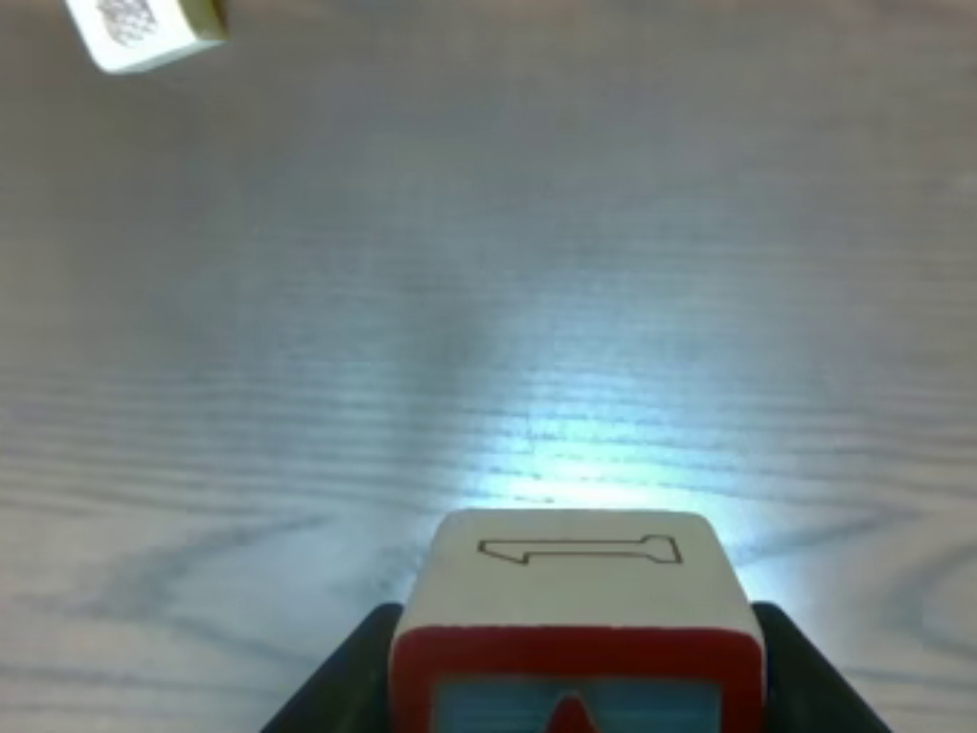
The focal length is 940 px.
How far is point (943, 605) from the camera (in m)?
0.368
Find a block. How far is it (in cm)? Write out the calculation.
Position in the image: (576, 656)
Endpoints: (389, 676), (762, 676)
Size in the image = 762 - 389 = 373 px
Real size ≈ 2.9 cm
Distance from the camera = focal length * real size / size in the image = 940 * 2.9 / 373 = 7.3 cm
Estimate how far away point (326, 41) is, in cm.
30.3
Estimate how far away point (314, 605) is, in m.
0.363
